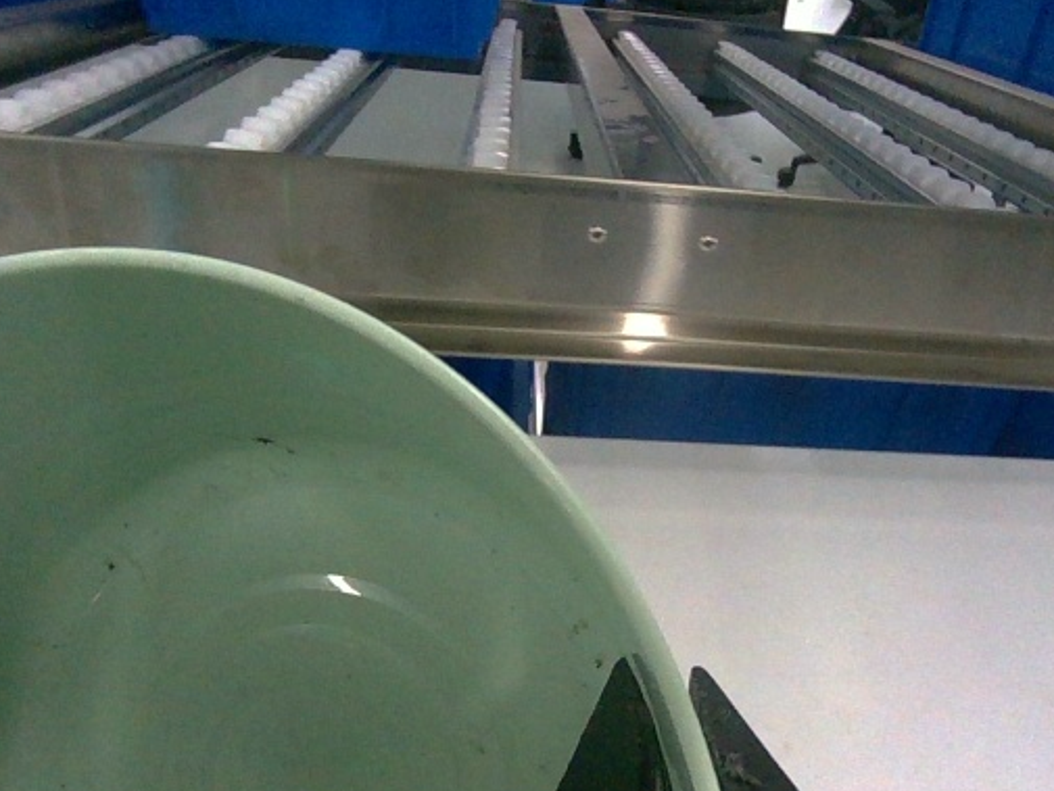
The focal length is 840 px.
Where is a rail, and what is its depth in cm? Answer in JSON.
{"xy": [735, 278], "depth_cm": 45.7}
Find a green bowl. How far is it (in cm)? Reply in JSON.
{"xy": [213, 675], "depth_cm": 11.6}
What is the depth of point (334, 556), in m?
0.113
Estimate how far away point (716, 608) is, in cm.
47.3
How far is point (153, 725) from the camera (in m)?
0.117
